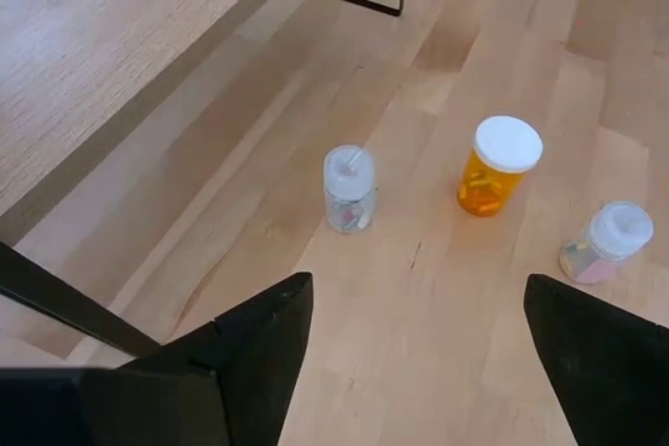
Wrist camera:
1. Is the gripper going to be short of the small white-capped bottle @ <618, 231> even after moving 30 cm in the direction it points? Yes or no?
no
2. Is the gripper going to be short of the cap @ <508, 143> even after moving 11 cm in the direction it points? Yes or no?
yes
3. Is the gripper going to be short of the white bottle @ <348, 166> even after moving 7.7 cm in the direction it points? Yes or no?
yes
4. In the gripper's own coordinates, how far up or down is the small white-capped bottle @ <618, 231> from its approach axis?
down by 3.2 cm
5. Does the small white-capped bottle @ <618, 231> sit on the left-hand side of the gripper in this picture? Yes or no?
no
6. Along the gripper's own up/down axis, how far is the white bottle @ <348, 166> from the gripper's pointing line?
up by 0.5 cm
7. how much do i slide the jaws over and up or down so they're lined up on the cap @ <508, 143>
right by 7.4 cm, up by 1.7 cm
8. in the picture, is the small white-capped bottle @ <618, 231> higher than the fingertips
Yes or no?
yes
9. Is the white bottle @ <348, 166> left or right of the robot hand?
left
